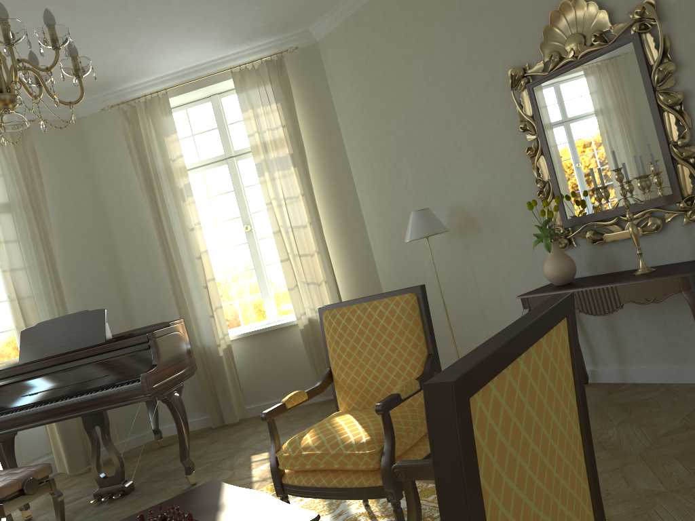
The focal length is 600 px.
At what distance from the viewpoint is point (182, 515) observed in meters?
2.15

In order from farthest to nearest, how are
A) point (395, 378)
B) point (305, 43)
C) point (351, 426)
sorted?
1. point (305, 43)
2. point (395, 378)
3. point (351, 426)

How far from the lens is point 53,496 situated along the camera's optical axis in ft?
12.1

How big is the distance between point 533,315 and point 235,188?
18.4 feet

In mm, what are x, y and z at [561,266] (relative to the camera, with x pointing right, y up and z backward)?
(1411, -38, -3967)

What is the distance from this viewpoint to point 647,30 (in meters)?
3.55

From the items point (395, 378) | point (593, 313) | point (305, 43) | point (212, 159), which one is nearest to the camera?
point (395, 378)

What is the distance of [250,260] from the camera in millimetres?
6494

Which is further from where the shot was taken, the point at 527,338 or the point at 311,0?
the point at 311,0

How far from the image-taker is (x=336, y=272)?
6.05 metres

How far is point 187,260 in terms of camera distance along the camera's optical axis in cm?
608

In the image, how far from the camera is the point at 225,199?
21.4ft

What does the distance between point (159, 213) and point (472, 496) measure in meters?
5.73

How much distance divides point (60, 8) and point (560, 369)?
4521 mm

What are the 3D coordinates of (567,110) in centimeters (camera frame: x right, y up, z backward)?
(147, 101, -404)

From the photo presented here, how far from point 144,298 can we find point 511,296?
12.4 ft

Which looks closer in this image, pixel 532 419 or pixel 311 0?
pixel 532 419

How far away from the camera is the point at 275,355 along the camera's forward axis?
6.16m

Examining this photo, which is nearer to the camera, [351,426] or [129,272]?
[351,426]

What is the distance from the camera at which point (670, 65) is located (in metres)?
3.47

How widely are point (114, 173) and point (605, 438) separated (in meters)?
5.28

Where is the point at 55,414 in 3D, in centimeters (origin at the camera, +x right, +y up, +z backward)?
(-201, -106, -415)

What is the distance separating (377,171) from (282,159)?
0.96 meters
